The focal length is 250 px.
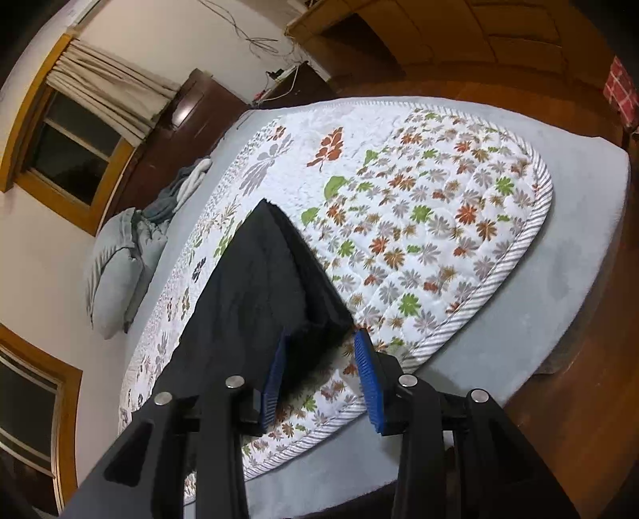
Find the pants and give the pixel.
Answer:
[260,288]

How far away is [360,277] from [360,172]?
116 mm

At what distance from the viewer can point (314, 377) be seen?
17.4cm

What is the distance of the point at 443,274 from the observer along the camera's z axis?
0.134m

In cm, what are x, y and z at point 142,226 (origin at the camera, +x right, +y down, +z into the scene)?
(-116.5, -30.3, 130.5)

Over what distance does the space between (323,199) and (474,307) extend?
180 mm

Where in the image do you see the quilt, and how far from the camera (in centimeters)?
[439,223], 14.4 centimeters

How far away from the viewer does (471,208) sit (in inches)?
5.16

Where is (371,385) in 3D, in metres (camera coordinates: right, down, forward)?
(0.019, 0.040, 0.080)

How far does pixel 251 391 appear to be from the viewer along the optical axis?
0.247 ft

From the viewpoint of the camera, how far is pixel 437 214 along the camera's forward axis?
0.147 meters

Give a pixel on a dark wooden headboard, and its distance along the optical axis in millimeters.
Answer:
(191, 116), 1463 millimeters

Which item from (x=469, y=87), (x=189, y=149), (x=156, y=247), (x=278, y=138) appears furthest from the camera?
(x=189, y=149)

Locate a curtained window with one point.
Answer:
(80, 132)

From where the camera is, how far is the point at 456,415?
6.0 cm

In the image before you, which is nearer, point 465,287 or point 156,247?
point 465,287

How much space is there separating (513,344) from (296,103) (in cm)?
190.2

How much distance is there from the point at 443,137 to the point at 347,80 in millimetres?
2187

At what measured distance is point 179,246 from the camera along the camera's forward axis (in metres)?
0.936

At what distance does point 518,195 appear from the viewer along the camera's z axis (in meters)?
0.111

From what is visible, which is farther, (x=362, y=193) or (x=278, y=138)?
(x=278, y=138)
